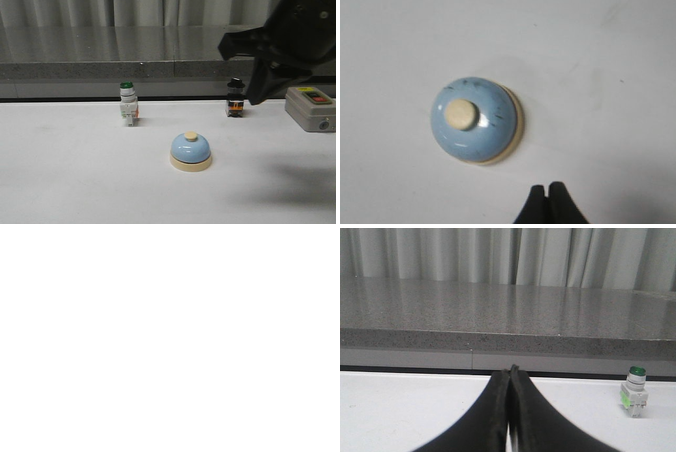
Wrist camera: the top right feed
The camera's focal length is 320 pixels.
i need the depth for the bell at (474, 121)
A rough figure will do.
Approximately 21 cm.
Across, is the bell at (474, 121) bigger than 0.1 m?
No.
